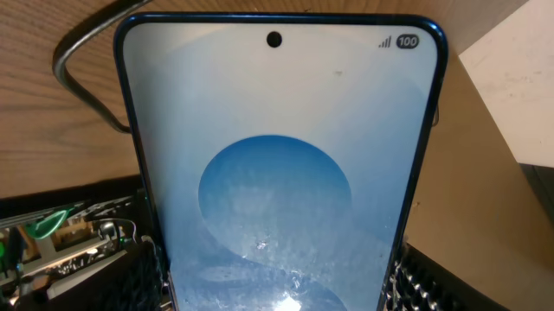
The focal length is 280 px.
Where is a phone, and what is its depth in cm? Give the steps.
Position in the image: (281, 102)
Endpoints: (139, 161), (421, 163)
Size in the image = √((421 − 139)² + (163 − 161)²) = 282 px
Actual size ≈ 7.8 cm
Distance = focal length × actual size / size in the image = 280 × 7.8 / 282 = 7.7 cm
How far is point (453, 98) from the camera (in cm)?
82.7
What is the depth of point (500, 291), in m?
0.785
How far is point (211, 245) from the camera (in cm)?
8.9
